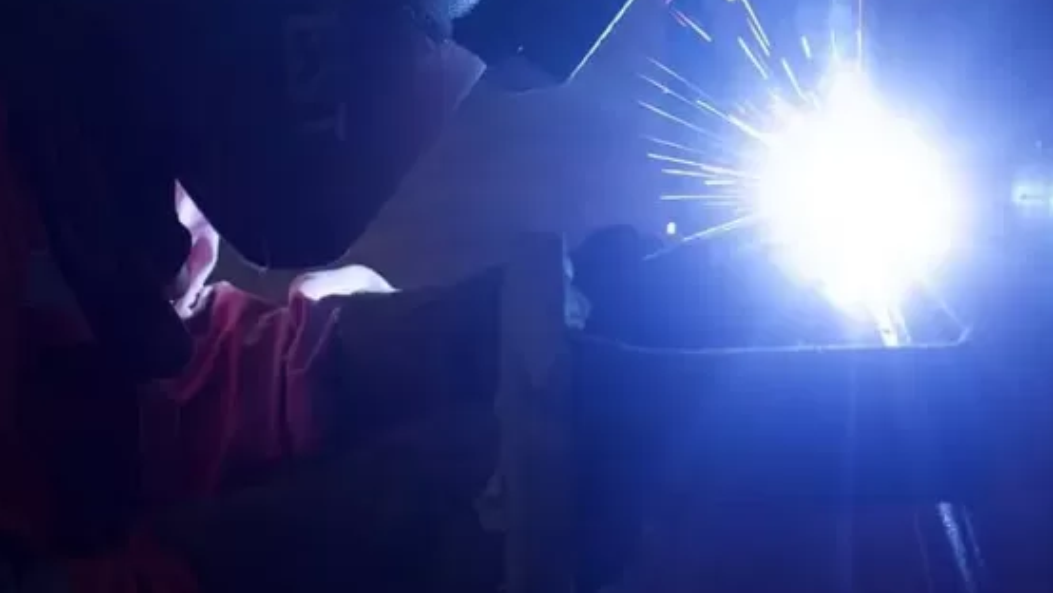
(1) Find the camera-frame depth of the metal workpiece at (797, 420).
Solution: 0.862 meters.
